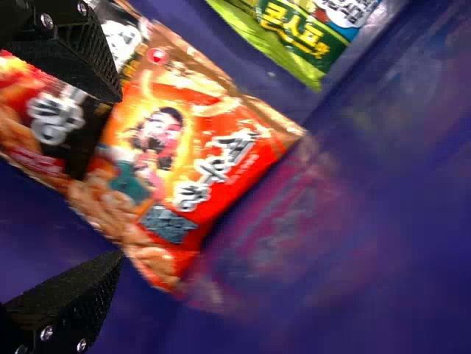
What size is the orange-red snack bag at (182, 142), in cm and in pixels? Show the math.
Real size ≈ 20.1 cm
Endpoints: (111, 238), (229, 79)
Apparent size = √((229 − 111)² + (238 − 79)²) = 198 px
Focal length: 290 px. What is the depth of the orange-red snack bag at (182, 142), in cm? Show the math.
Distance from the camera = focal length × real size ÷ apparent size = 290 × 20.1 ÷ 198 = 29.4 cm
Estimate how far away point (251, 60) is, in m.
0.30
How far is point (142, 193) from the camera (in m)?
0.28
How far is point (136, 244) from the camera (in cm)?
29.3
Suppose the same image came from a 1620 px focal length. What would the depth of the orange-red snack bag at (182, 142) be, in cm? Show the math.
Distance from the camera = focal length × real size ÷ apparent size = 1620 × 20.1 ÷ 198 = 164.5 cm
